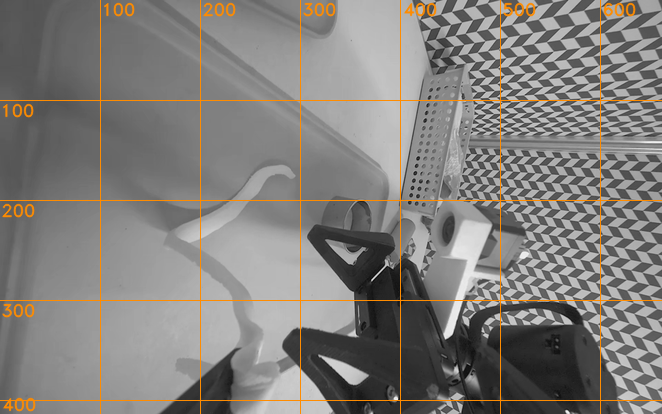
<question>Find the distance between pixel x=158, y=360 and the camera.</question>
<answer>18.6 cm</answer>
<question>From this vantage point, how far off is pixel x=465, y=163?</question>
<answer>83.1 cm</answer>
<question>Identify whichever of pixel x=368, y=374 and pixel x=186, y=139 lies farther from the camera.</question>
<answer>pixel x=186, y=139</answer>
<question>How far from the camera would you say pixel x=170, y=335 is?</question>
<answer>19.0 cm</answer>
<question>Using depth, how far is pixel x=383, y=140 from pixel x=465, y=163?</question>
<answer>52.0 cm</answer>
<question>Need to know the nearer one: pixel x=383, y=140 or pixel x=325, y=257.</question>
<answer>pixel x=325, y=257</answer>
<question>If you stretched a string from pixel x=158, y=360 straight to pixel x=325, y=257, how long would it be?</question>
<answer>15.6 cm</answer>
